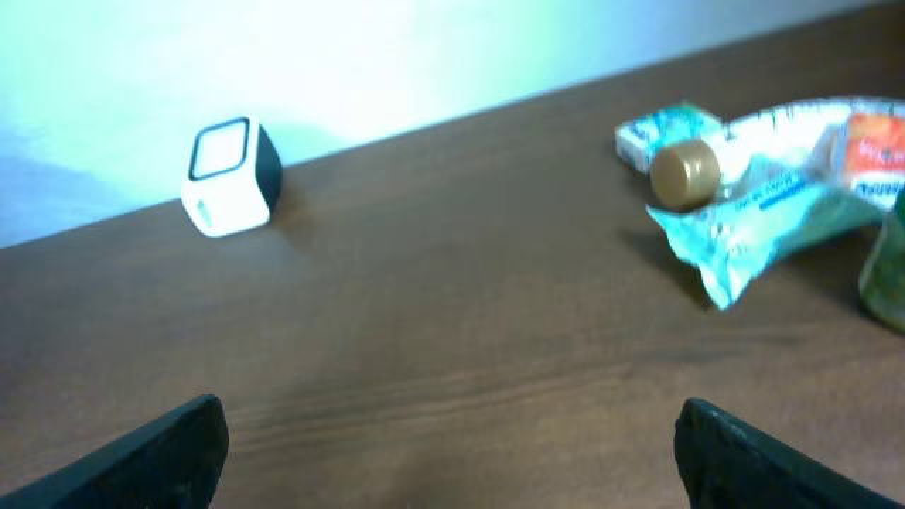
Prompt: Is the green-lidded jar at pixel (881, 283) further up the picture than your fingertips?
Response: Yes.

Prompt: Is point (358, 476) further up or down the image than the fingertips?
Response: Point (358, 476) is further down in the image.

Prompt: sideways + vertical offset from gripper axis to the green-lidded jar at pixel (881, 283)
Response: It's 9.3 inches right and 1.9 inches down in the gripper's frame.

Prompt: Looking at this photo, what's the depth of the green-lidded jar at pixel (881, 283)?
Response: Approximately 9.8 inches.

